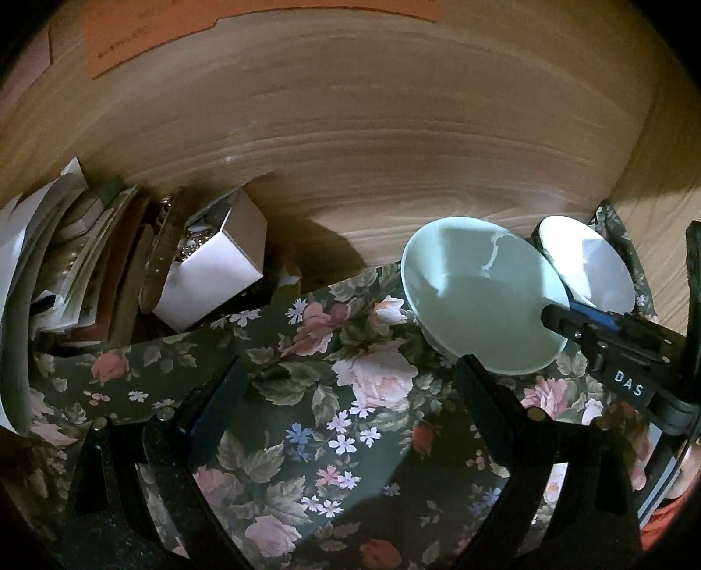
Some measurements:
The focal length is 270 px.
Okay, the point at [462, 288] versus the point at [536, 332]: which one's closer to the camera?
Answer: The point at [536, 332], by the look of it.
Out of the point at [406, 179] and the point at [207, 243], which is closer in?
Answer: The point at [207, 243].
Find the distance between the point at [419, 372] and the camera. In cm, please.
Answer: I'd say 18.0cm.
Am I right that the point at [476, 411] is closer to the camera than the point at [286, 204], or not?
Answer: yes
Can you estimate how far the point at [536, 332] is from the point at [476, 411] (cm)?
Answer: The distance is about 12.7cm.
Find the distance between the point at [462, 288] and the point at [286, 204]. In cm, please.
Answer: About 15.9cm apart.
Distance from the point at [406, 179] to the point at [419, 372] (cm)?
Answer: Close to 14.2cm.
